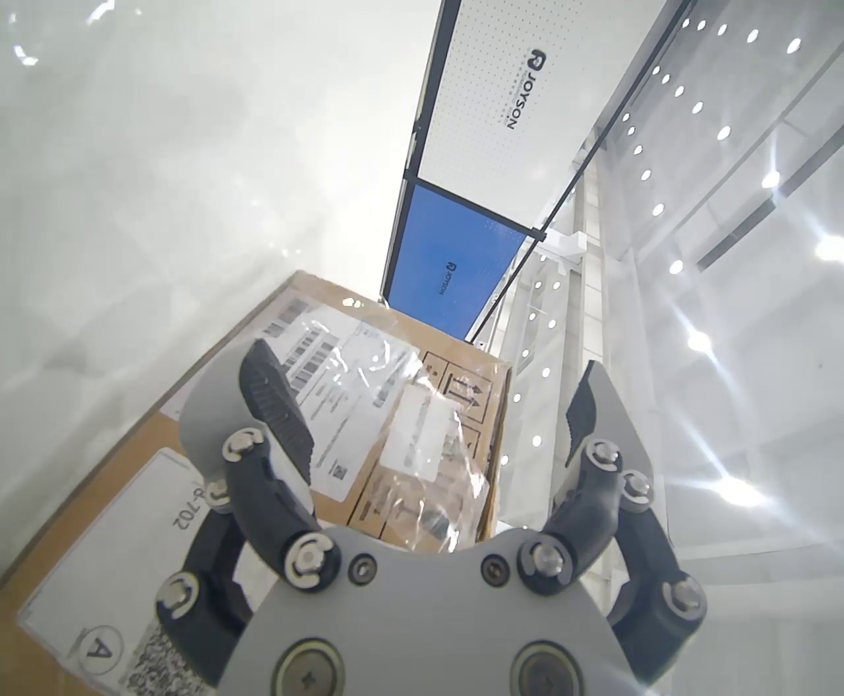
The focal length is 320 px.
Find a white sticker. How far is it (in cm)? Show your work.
Location: (423, 419)
Edge pixels: (405, 472), (435, 393)
Span in the image = √((435 − 405)² + (472 − 393)²) = 85 px
Physical span ≈ 4.9 cm
Distance from the camera = focal length × physical span / span in the image = 320 × 4.9 / 85 = 18.4 cm
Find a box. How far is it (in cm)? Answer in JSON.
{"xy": [145, 521], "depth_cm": 11.6}
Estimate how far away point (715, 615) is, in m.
3.237
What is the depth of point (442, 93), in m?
1.852
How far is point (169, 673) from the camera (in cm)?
9.2
